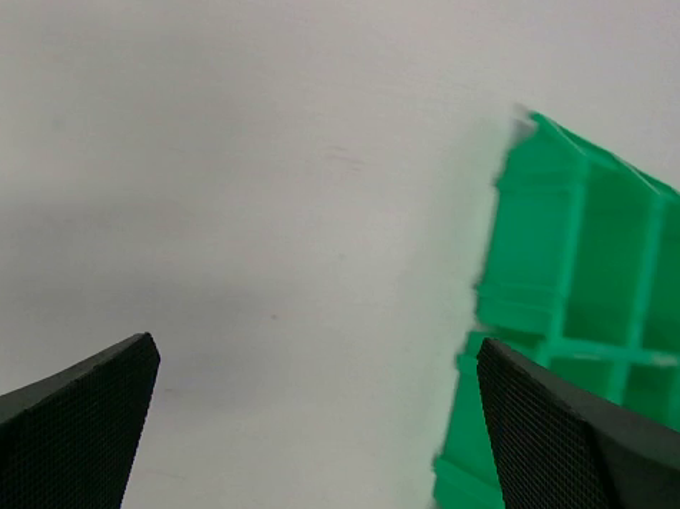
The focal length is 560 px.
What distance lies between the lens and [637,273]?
1.510 ft

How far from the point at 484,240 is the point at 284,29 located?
0.765 ft

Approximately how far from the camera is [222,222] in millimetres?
328

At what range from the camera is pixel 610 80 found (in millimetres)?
543

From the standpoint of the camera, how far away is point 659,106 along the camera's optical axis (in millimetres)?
600

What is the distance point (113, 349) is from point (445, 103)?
13.65 inches

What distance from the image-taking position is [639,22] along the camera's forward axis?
557 mm

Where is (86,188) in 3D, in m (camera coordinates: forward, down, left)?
(0.283, -0.034, 0.128)

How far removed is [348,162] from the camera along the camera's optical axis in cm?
37.5

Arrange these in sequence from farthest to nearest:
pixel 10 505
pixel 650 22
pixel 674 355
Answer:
pixel 650 22, pixel 674 355, pixel 10 505

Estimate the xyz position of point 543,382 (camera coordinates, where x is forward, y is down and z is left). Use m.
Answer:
(0.107, 0.025, -0.039)

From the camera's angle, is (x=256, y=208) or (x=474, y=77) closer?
(x=256, y=208)

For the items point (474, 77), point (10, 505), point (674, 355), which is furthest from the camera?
point (674, 355)

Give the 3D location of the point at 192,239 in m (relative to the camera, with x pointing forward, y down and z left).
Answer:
(0.318, -0.008, 0.084)

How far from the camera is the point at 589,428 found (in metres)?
0.085

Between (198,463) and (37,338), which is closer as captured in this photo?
(37,338)

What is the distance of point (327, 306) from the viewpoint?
37.9cm

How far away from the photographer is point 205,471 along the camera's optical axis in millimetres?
339

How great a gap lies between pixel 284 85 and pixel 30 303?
0.612 ft

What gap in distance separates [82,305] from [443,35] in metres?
0.305

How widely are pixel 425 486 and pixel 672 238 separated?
0.347 metres

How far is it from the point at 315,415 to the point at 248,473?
0.059 meters

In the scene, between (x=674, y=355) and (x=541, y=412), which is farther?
(x=674, y=355)
